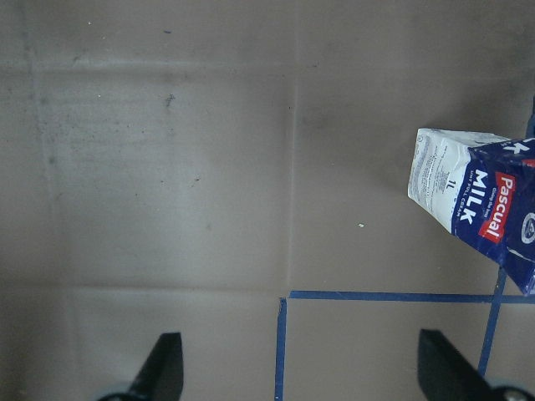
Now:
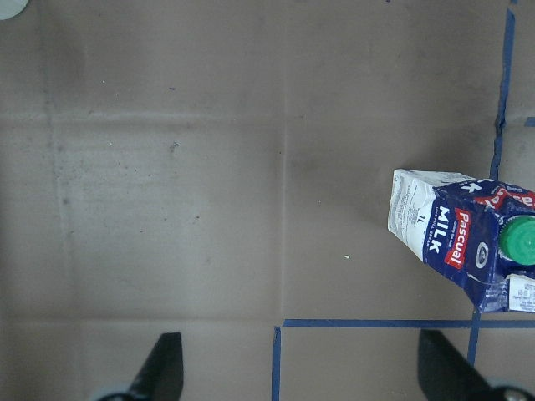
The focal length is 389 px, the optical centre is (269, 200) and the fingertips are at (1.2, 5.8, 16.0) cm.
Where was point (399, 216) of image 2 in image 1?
[423, 181]
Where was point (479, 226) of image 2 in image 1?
[527, 194]
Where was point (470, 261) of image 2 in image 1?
[512, 235]
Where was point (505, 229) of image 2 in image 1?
out of view
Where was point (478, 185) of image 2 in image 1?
[525, 146]
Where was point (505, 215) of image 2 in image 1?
out of view
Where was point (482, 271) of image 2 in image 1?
[530, 246]
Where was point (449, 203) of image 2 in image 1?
[488, 166]
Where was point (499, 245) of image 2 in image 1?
out of view
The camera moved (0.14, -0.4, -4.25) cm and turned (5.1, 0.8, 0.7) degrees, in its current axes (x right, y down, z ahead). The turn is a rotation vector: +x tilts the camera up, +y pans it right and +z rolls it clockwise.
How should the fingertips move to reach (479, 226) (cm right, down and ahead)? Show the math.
Same point in image 1: (527, 194)
Lens distortion: small
Without the rotation = (527, 194) rotated by (-5.1, -0.8, -0.7) degrees = (520, 225)
Disparity in x = 520 - 479 = 41 px
Pixels from centre = 520 - 269 = 251 px
Depth = (focal length × move right - pixels from centre × move ahead) / disparity = (389 × 0.14 - 251 × (-4.25)) / 41 = (54.46 - (-1066.75)) / 41 = 1121.21 / 41 = 27.3 cm
Right of the camera = (x - centre x) × depth / focal length = (479 - 269) × 27.3 / 389 = 14.7 cm
Down from the camera = (y - centre y) × depth / focal length = (226 - 200) × 27.3 / 389 = 1.8 cm
Offset = (right, down, depth) - fingertips = (14.7, 1.8, 27.3) - (1.2, 5.8, 16.0) = (13.5, -4.0, 11.3) cm
Would the fingertips close on that exact spot? no
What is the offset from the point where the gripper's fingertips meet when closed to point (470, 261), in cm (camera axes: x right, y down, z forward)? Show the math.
Same point in image 1: (512, 235)
Lens distortion: small
Without the rotation = (512, 235) rotated by (-5.1, -0.8, -0.7) degrees = (508, 267)
Disparity in x = 508 - 470 = 38 px
Pixels from centre = 508 - 269 = 239 px
Depth = (focal length × move right - pixels from centre × move ahead) / disparity = (389 × 0.14 - 239 × (-4.25)) / 38 = (54.46 - (-1015.75)) / 38 = 1070.21 / 38 = 28.2 cm
Right of the camera = (x - centre x) × depth / focal length = (470 - 269) × 28.2 / 389 = 14.6 cm
Down from the camera = (y - centre y) × depth / focal length = (261 - 200) × 28.2 / 389 = 4.4 cm
Offset = (right, down, depth) - fingertips = (14.6, 4.4, 28.2) - (1.2, 5.8, 16.0) = (13.4, -1.4, 12.2) cm
Would the fingertips close on that exact spot? no
